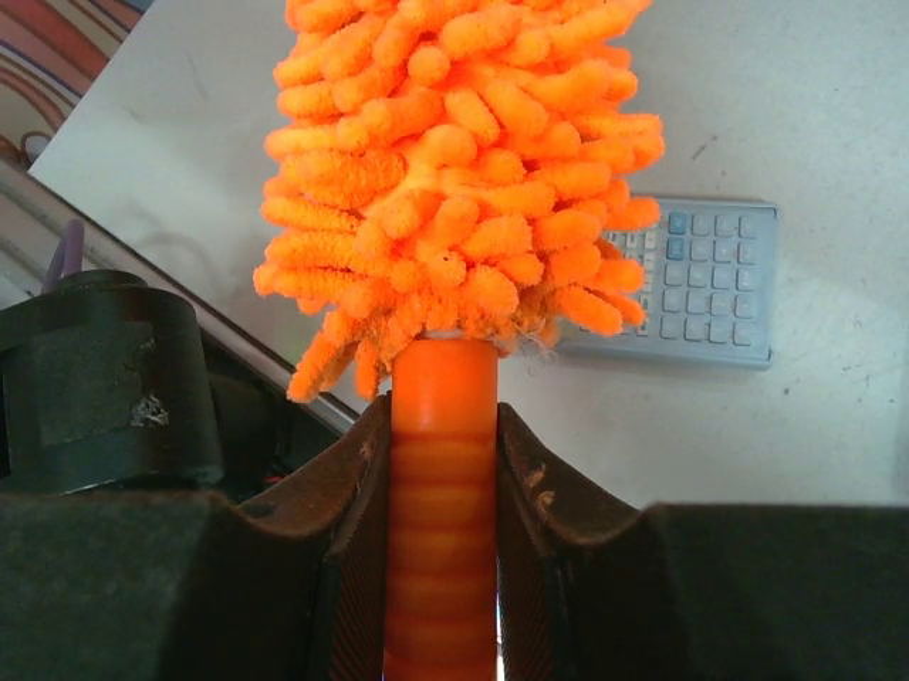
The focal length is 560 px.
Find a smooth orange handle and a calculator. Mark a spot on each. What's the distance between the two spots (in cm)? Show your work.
Smooth orange handle: at (441, 589), depth ≈ 11.1 cm
Calculator: at (708, 254), depth ≈ 26.4 cm
Gap in the image plane ≈ 15.3 cm
Depth gap = 26.4 − 11.1 = 15.3 cm
Straight-line distance = √(gap in the image plane² + depth gap²) = √(15.3² + 15.3²) = 21.6 cm
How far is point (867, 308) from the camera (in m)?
0.262
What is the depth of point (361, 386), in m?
0.132
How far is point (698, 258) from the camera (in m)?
0.265
